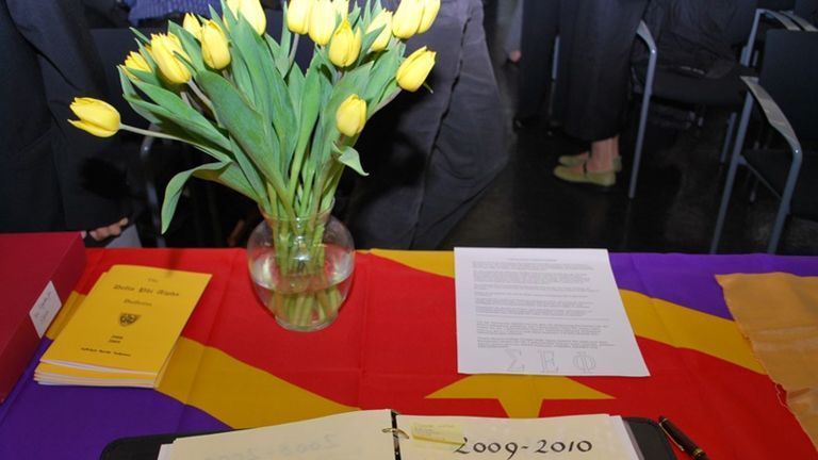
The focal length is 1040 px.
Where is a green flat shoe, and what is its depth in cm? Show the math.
Pixel: (582, 160)
Edge pixels: (557, 159), (621, 164)
Span in the image = √((621 − 557)² + (164 − 159)²) = 64 px
Physical span ≈ 19.8 cm
Distance = focal length × physical span ÷ span in the image = 1040 × 19.8 ÷ 64 = 321.8 cm
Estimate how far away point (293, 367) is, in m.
1.304
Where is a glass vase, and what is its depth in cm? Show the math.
Pixel: (301, 268)
Edge pixels: (295, 218), (310, 330)
Span in the image = √((310 − 295)² + (330 − 218)²) = 113 px
Physical span ≈ 14.3 cm
Distance = focal length × physical span ÷ span in the image = 1040 × 14.3 ÷ 113 = 131.6 cm
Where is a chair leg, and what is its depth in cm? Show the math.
Pixel: (732, 175)
Edge pixels: (713, 251), (751, 96)
Span in the image = √((751 − 713)² + (251 − 96)²) = 160 px
Physical span ≈ 37.2 cm
Distance = focal length × physical span ÷ span in the image = 1040 × 37.2 ÷ 160 = 241.8 cm
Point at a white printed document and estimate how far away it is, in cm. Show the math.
Pixel: (542, 314)
Edge pixels: (457, 293), (634, 338)
Span in the image = √((634 − 457)² + (338 − 293)²) = 183 px
Physical span ≈ 24.2 cm
Distance = focal length × physical span ÷ span in the image = 1040 × 24.2 ÷ 183 = 137.5 cm
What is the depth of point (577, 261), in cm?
146.6
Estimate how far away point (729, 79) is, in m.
2.828
